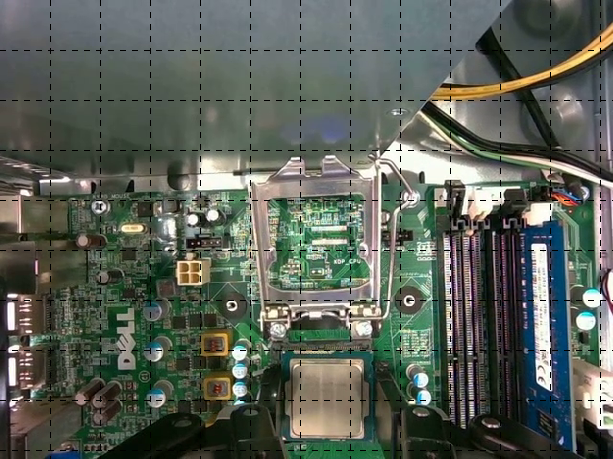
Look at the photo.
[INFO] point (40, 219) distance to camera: 14.6 centimeters
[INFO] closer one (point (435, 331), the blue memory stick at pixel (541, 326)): the blue memory stick at pixel (541, 326)
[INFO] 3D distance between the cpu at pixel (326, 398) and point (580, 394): 9.6 centimeters
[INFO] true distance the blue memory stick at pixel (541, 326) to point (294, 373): 9.6 centimeters
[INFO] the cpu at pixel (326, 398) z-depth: 15.3 centimeters
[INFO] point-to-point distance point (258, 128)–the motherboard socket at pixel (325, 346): 9.3 centimeters
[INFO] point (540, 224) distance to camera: 14.1 centimeters
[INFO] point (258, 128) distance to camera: 10.6 centimeters
